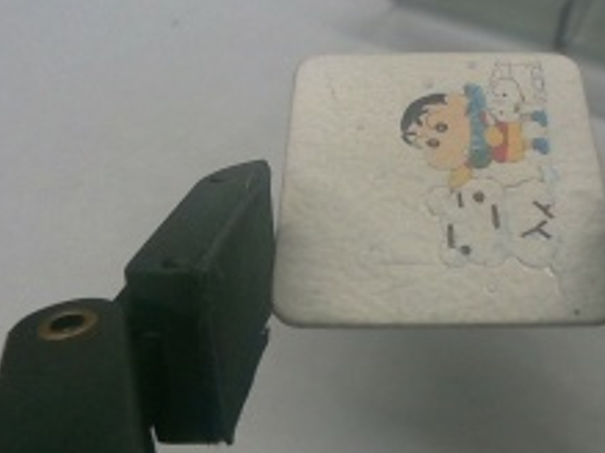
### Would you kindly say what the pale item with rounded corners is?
It is a flat, square tile or coaster with cartoon characters printed on it.

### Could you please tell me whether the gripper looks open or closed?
Can't tell from this view

### Can you tell how far the spot at (332, 20) is from the camera in m?
roughly 0.212m

### How far off is the spot at (180, 147) from whoever took this picture in m?
roughly 0.196m

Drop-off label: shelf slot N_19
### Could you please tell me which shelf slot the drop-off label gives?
The drop-off label gives shelf slot N_19.

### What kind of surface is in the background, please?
A plain, light grey surface

### distance camera the cartoon-printed tile at (448, 191)
Use m.
roughly 0.092m

### Compute the norm of the vector from the cartoon-printed tile at (448, 191) to the spot at (180, 147). Use m.
roughly 0.121m

